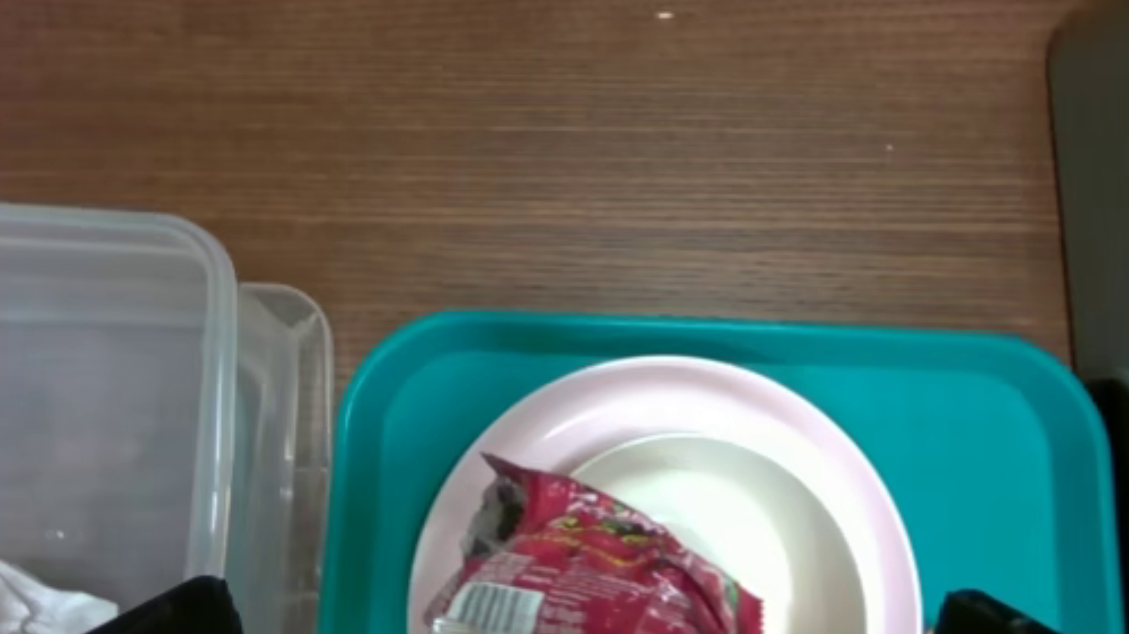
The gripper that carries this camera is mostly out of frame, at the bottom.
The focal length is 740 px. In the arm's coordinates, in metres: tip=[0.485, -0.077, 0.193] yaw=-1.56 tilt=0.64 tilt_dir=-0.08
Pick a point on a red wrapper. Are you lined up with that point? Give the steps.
Red wrapper: at (583, 592)
Where the gripper would land if lowered straight down: (557, 550)
Offset right in the picture ≈ 0.009 m
Offset up in the picture ≈ -0.014 m
Picture right, in the arm's axes = (cos(yaw), sin(yaw)) = (cos(-1.56), sin(-1.56)) = (0.011, -1.000)
Picture up, in the arm's axes = (-sin(yaw), cos(yaw)) = (1.000, 0.011)
Move = offset right × picture right + offset up × picture up = 0.009 × (0.011, -1.000) + (-0.014) × (1.000, 0.011) = (-0.014, -0.009) m
Target = tip + move = (0.485, -0.077) + (-0.014, -0.009) = (0.471, -0.086) m
Length of the move = √((-0.014)² + (-0.009)²) = 0.017 m
Lined up (within 0.02 m)? 0.017 < 0.02, so yes
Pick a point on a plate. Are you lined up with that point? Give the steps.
Plate: at (680, 432)
Where the gripper would land if lowered straight down: (557, 550)
Offset right in the picture ≈ 0.045 m
Offset up in the picture ≈ 0.039 m
Picture right, in the arm's axes = (cos(yaw), sin(yaw)) = (cos(-1.56), sin(-1.56)) = (0.011, -1.000)
Picture up, in the arm's axes = (-sin(yaw), cos(yaw)) = (1.000, 0.011)
Move = offset right × picture right + offset up × picture up = 0.045 × (0.011, -1.000) + 0.039 × (1.000, 0.011) = (0.039, -0.045) m
Target = tip + move = (0.485, -0.077) + (0.039, -0.045) = (0.524, -0.122) m
Length of the move = √(0.039² + (-0.045)²) = 0.060 m
Lined up (within 0.02 m)? 0.060 ≥ 0.02, so no
